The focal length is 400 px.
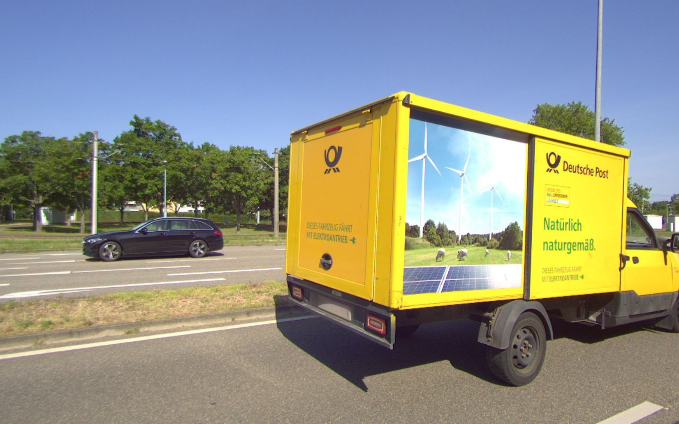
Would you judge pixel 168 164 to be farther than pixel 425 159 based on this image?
Yes

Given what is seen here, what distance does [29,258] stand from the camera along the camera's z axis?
12854mm

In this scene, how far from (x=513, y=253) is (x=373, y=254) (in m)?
1.51

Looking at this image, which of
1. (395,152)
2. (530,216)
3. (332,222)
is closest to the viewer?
(332,222)

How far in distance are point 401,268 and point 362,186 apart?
653 mm

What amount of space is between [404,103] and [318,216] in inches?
39.0

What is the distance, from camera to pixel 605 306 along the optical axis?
4.45 m

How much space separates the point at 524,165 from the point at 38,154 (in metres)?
47.3

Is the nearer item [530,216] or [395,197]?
[395,197]

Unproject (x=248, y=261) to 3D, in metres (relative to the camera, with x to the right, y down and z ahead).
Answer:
(-0.52, 0.27, 2.28)

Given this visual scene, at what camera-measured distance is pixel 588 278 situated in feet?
14.3

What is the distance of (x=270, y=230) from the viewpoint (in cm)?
236

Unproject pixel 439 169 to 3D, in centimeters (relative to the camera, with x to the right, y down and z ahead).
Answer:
(76, -31, 312)

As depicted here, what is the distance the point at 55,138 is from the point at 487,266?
142ft

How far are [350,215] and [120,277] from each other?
783 centimetres

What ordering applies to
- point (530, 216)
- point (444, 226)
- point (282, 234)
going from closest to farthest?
point (282, 234), point (444, 226), point (530, 216)

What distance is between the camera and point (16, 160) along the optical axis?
138ft

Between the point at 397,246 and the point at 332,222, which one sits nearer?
the point at 332,222

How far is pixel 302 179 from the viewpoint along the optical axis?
248 centimetres

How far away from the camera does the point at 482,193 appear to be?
3322 millimetres

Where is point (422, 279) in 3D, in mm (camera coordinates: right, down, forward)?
(619, 481, 3057)

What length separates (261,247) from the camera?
2287mm

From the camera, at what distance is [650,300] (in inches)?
207
